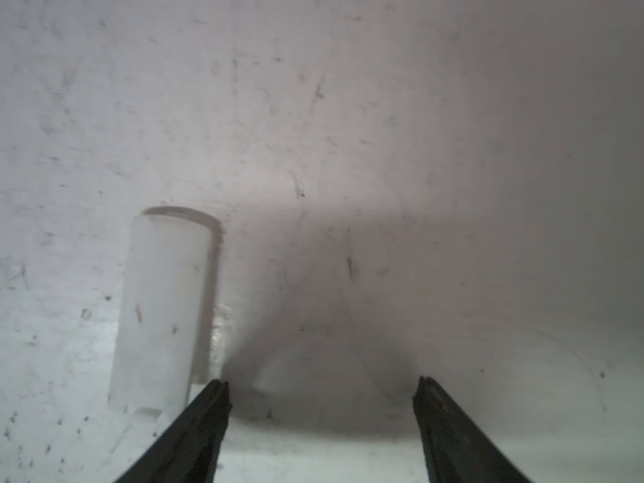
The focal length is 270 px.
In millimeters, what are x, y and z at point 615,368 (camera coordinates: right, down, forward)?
(111, 45, 102)

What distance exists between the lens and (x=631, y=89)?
8.7cm

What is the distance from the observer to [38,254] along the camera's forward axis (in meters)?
0.087

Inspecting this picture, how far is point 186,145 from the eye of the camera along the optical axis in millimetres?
84

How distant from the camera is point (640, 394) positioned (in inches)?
4.11

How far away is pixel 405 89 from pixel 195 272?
0.287 feet

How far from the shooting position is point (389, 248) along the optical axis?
0.092 meters

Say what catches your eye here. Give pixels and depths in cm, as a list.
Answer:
- small white cover [160, 308]: 9.2 cm

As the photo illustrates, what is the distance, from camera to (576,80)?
0.086m

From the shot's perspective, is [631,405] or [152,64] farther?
[631,405]

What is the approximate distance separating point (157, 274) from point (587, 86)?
15.1cm

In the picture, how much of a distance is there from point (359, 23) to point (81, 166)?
3.70 inches

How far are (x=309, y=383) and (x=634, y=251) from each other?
12.4 centimetres

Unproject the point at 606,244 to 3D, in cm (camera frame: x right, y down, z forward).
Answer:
(10.0, 0.1, 9.5)

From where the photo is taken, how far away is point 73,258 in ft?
0.287

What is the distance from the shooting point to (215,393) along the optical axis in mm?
85
